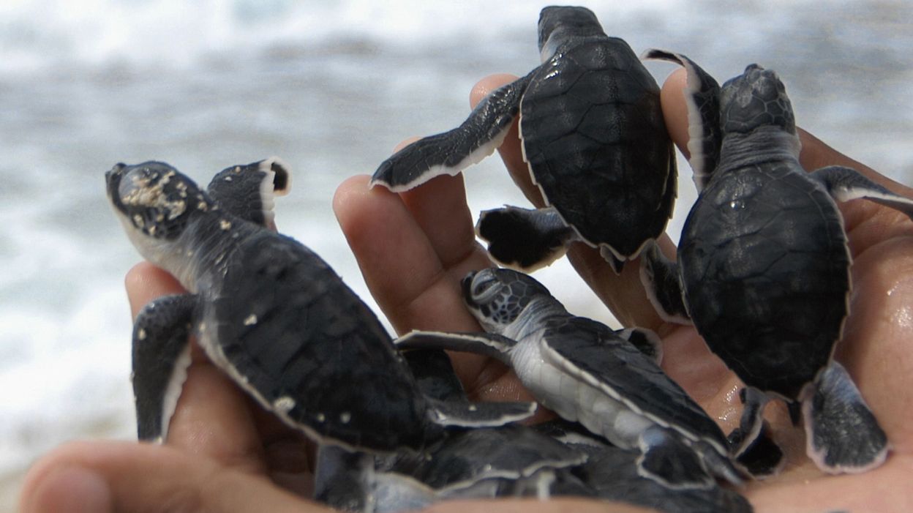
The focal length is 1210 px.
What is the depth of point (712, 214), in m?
0.237
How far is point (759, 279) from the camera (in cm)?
22.5
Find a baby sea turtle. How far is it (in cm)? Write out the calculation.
Pixel: (267, 316)
Edges: (106, 177), (431, 440)
Size in pixels = √((431 - 106)² + (440 - 177)²) = 418 px
Actual size ≈ 7.4 cm
Distance = focal length · actual size / size in pixels = 1210 · 7.4 / 418 = 21.4 cm
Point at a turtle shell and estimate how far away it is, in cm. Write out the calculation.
Pixel: (766, 274)
Edges: (753, 166), (784, 396)
Size in pixels = √((784 - 753)² + (396 - 166)²) = 232 px
Actual size ≈ 4.3 cm
Distance = focal length · actual size / size in pixels = 1210 · 4.3 / 232 = 22.4 cm
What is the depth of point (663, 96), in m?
0.268
